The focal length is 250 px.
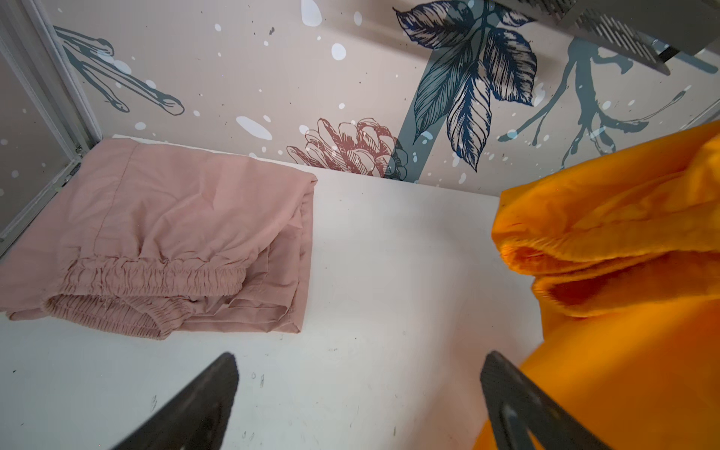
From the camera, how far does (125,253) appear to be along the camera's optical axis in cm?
27.7

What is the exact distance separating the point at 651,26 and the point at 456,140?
0.30m

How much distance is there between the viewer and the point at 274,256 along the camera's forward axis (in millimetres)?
356

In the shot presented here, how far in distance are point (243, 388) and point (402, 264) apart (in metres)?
0.28

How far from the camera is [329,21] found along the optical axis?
0.38 meters

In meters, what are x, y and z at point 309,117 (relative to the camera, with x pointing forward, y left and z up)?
(0.472, 0.091, 0.178)

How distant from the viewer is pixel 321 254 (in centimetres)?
40.3

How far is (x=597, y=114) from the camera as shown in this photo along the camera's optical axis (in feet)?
1.77

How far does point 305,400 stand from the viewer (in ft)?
0.92

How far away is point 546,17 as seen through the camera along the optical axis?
0.26 metres

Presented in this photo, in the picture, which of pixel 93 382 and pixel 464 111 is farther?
pixel 464 111

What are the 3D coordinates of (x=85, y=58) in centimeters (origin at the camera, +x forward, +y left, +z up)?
(36.6, 39.6, 21.8)

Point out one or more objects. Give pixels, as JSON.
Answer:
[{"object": "orange shorts", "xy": [623, 273]}]

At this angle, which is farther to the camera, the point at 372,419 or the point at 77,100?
the point at 77,100

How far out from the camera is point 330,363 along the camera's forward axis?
31.1cm

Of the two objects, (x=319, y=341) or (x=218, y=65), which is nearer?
(x=319, y=341)

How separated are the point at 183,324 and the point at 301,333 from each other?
0.435ft

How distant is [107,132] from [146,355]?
391 mm
